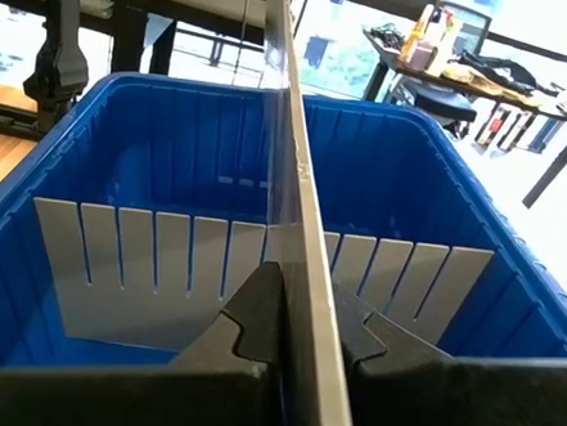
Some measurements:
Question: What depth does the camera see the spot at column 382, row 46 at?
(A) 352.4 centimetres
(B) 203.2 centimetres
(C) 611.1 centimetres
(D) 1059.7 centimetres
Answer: B

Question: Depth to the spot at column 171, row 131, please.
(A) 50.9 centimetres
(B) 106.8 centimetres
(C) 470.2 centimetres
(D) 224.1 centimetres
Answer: A

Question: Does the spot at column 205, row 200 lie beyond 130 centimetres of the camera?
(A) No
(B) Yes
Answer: A

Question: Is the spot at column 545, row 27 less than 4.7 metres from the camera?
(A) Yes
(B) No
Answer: A

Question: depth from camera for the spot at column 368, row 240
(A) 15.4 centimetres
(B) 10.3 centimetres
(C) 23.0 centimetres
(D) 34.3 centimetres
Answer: D

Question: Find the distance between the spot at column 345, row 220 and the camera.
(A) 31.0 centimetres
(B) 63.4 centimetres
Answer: B

